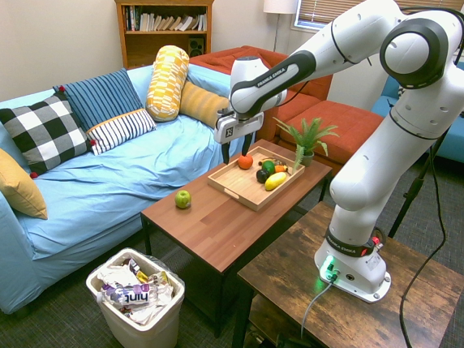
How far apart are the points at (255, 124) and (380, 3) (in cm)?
52.4
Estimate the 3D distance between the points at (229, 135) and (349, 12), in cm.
47.8
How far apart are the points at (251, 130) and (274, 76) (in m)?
0.328
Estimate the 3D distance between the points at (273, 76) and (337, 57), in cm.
14.6
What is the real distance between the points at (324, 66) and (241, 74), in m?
0.265
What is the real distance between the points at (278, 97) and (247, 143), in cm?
25.5
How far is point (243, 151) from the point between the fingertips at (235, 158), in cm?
4.2
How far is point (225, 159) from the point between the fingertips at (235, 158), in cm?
5.4
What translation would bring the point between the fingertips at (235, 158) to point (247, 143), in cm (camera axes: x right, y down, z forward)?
4.1, -5.0, -1.4
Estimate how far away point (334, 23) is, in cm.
68.8
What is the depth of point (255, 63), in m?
0.919
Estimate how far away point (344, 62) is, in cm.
71.5
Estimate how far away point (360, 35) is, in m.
0.654
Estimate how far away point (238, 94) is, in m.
0.855
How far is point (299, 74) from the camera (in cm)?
74.3
